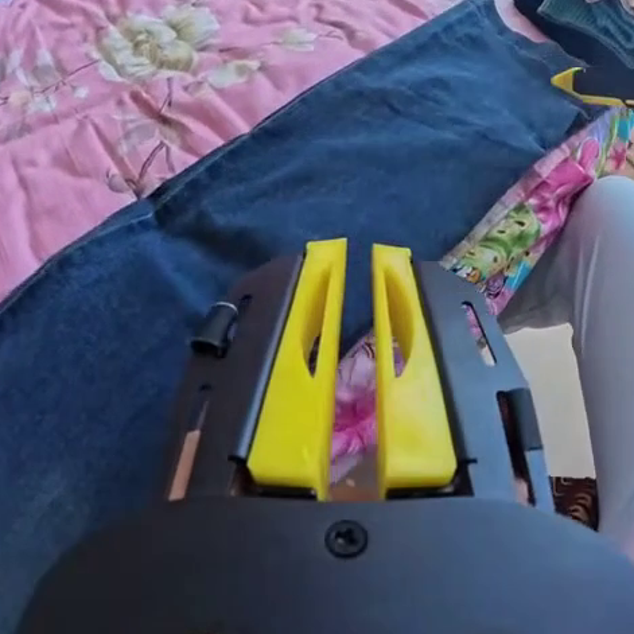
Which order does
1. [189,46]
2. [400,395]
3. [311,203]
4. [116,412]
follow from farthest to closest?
1. [189,46]
2. [311,203]
3. [116,412]
4. [400,395]

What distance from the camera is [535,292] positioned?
51.9 cm

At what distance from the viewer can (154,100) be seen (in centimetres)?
33.2

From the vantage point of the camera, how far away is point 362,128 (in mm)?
323

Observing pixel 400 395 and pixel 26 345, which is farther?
pixel 26 345

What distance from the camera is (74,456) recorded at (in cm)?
21.5

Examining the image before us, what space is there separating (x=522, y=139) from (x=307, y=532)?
41.9 centimetres

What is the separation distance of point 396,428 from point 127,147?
0.36m

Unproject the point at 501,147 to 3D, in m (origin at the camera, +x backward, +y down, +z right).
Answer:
(-0.329, -0.168, 0.187)

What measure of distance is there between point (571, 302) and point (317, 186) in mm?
340

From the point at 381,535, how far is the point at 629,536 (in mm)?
321

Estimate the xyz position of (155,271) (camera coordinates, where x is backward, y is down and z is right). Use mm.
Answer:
(-259, -29, -115)

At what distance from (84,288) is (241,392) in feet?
0.75

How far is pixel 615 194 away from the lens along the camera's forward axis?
1.176ft

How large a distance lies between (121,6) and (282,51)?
0.29 meters

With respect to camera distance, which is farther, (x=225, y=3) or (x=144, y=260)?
(x=225, y=3)

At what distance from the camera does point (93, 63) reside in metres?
0.36

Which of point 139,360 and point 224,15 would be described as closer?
point 139,360

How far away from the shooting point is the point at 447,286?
0.328ft

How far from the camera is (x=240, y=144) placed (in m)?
0.31

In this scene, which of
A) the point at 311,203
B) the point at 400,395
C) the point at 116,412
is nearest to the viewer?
the point at 400,395

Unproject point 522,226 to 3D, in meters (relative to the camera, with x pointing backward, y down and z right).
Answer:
(-0.341, -0.086, 0.209)

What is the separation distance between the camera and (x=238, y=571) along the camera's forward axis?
0.165 ft
